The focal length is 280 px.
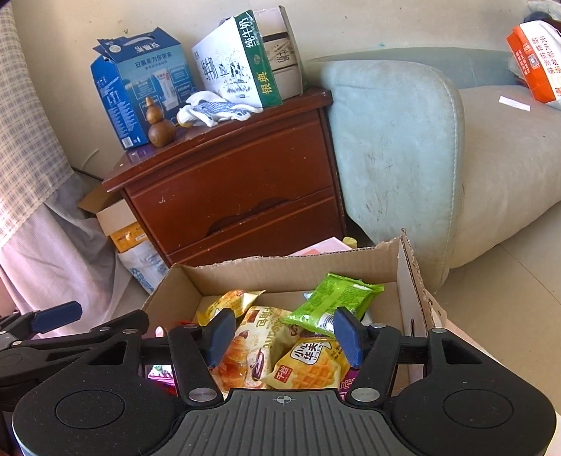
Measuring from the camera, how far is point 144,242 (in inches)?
27.18

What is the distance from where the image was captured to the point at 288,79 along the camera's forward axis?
0.480m

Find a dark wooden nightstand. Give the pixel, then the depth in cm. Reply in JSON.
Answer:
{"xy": [232, 190], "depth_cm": 56.5}

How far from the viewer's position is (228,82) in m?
0.564

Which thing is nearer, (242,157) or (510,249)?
(242,157)

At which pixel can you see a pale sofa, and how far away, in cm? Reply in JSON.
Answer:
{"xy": [403, 157], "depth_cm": 36.8}

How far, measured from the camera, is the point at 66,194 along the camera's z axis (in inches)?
22.27

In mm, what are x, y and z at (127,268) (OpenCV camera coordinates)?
(-446, 111, 716)

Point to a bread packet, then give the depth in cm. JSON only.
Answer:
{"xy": [253, 343], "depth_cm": 24.1}

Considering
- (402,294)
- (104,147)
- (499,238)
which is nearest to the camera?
(402,294)

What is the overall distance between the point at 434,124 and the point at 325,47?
701 mm

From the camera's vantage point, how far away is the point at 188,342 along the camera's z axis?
81 mm

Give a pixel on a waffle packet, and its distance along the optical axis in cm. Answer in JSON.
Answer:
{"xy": [309, 363], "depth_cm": 20.5}

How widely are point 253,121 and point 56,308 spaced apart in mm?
433

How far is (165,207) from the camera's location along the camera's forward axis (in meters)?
0.536

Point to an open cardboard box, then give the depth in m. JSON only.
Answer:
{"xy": [284, 274], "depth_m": 0.321}

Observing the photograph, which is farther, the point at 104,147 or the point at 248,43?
the point at 104,147

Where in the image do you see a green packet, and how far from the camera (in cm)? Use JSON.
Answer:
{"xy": [337, 298], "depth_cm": 26.6}

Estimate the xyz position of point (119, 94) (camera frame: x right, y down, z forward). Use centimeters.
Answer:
(-38.2, -32.6, 52.8)

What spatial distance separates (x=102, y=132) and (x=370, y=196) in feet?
2.738

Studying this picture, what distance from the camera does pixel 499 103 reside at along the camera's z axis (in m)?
0.639

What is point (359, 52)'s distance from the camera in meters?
0.819

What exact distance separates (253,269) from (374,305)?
0.146 meters
